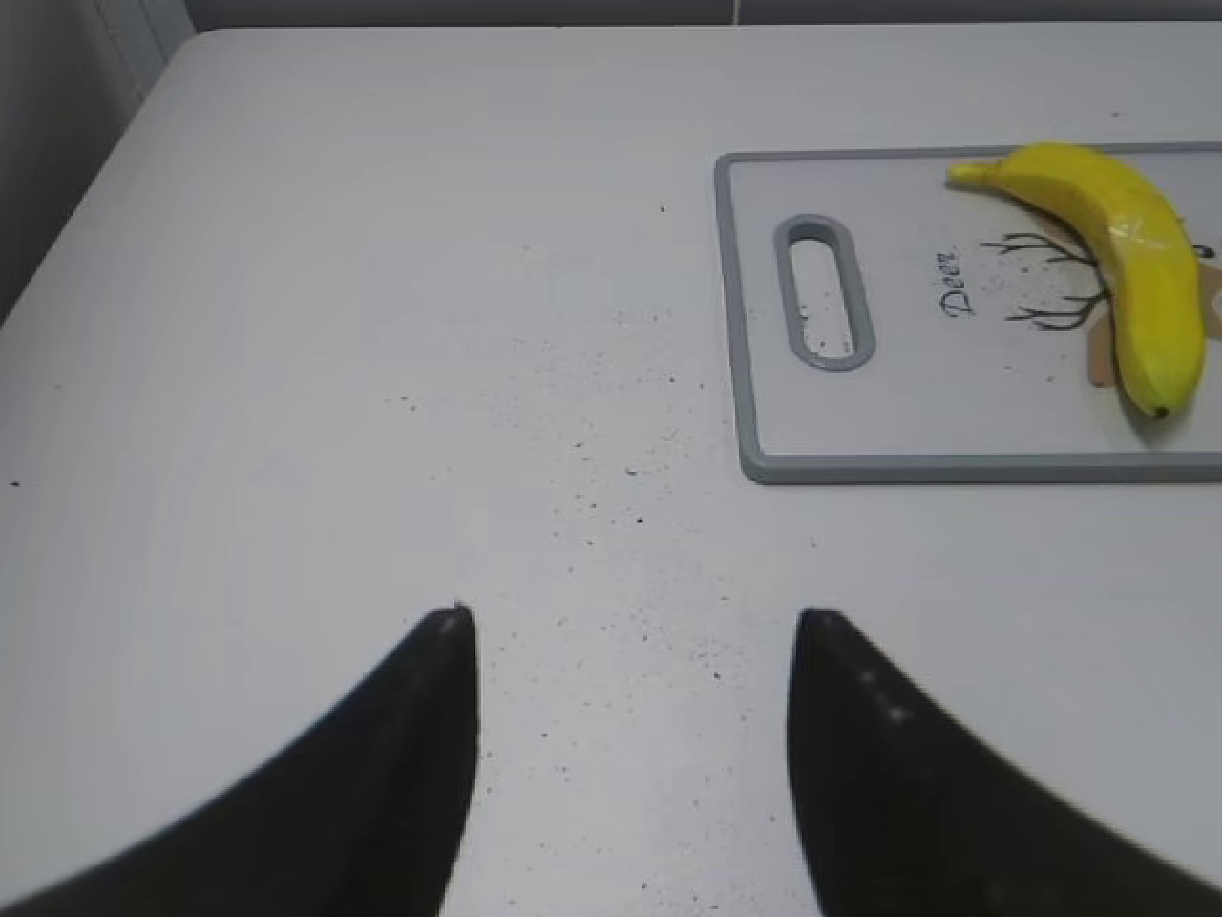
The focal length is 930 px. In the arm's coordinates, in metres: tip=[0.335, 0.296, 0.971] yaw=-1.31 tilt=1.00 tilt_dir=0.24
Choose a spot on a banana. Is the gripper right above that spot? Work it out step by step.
Banana: at (1100, 195)
Where the gripper would land: below the image
Error right in the image ≈ 0.237 m
Error up in the image ≈ 0.324 m
Image right, in the arm's axes = (cos(yaw), sin(yaw)) = (cos(-1.31), sin(-1.31)) = (0.258, -0.966)
Image up, in the arm's axes = (-sin(yaw), cos(yaw)) = (0.966, 0.258)
Move = error right · image right + error up · image up = 0.237 · (0.258, -0.966) + 0.324 · (0.966, 0.258) = (0.374, -0.145) m
Target = tip + move = (0.335, 0.296) + (0.374, -0.145) = (0.709, 0.151) m
Distance to move = √(0.374² + (-0.145)²) = 0.401 m
Lined up (within 0.02 m)? 0.401 ≥ 0.02, so no
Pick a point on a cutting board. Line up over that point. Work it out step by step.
Cutting board: at (940, 352)
Where the gripper would land: below the image
Error right in the image ≈ 0.153 m
Error up in the image ≈ 0.248 m
Image right, in the arm's axes = (cos(yaw), sin(yaw)) = (cos(-1.31), sin(-1.31)) = (0.258, -0.966)
Image up, in the arm's axes = (-sin(yaw), cos(yaw)) = (0.966, 0.258)
Move = error right · image right + error up · image up = 0.153 · (0.258, -0.966) + 0.248 · (0.966, 0.258) = (0.279, -0.084) m
Target = tip + move = (0.335, 0.296) + (0.279, -0.084) = (0.614, 0.212) m
Distance to move = √(0.279² + (-0.084)²) = 0.291 m
Lined up before the move (within 0.02 m)? 0.291 ≥ 0.02, so no
